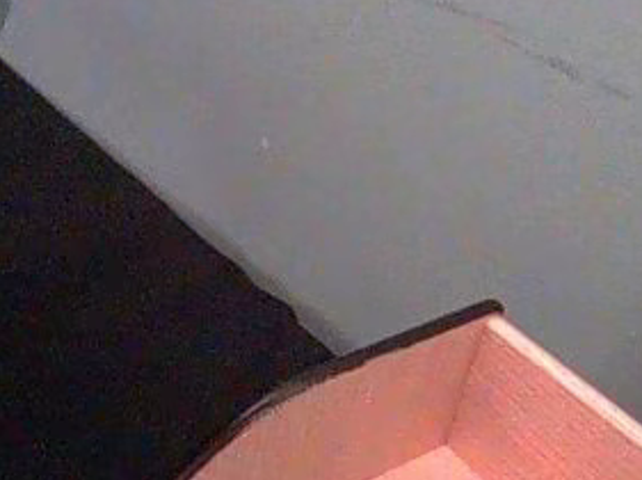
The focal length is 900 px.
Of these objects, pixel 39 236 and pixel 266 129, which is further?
pixel 39 236

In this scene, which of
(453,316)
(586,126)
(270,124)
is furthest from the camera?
(270,124)

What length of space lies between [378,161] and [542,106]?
9.1cm

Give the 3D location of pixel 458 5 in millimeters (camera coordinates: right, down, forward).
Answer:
(49, -84, 348)

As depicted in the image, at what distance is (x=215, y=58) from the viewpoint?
0.478 meters

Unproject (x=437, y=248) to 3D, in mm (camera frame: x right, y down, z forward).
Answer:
(48, 4, 393)

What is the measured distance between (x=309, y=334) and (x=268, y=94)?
0.400 feet

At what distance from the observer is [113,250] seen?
1.659ft

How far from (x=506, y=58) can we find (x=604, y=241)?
7.3 cm

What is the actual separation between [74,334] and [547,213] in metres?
0.235

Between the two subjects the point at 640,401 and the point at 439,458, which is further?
the point at 640,401

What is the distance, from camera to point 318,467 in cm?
25.8

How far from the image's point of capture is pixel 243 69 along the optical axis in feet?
1.519

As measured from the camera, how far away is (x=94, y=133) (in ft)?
2.028

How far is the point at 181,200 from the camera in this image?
1.810 feet

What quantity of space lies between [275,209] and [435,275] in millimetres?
113

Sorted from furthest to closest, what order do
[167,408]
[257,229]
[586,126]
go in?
[257,229]
[167,408]
[586,126]

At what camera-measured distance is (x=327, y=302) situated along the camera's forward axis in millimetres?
465

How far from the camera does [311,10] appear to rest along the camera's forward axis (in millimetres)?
411

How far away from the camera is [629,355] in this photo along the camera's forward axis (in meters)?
0.332

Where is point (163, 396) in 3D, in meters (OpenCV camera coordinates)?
(-0.074, 0.074, 0.414)

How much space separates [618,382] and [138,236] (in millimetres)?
285

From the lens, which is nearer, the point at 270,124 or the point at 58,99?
the point at 270,124
